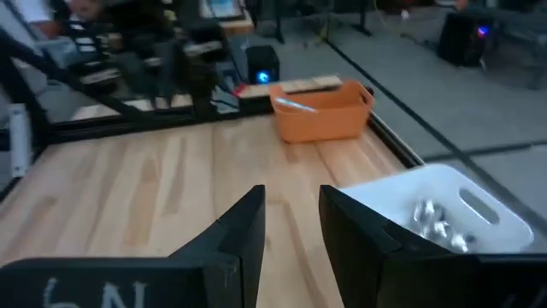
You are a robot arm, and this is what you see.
> If you stretched a string from the point at (225, 140) straight to the point at (428, 88), how long would it be? Tell me briefly.
I get 264 cm.
> If you stretched a string from the point at (502, 148) straight to the point at (55, 177), how long would it be? Tell me briefly.
I get 236 cm.
> If you stretched a string from the point at (426, 17) straight to the point at (475, 101), how long would it be? Tell me briefly.
I get 298 cm.
> Which one is closer to the lens, the point at (55, 177) or the point at (426, 17), in this image? Tell me briefly.
That would be the point at (55, 177).
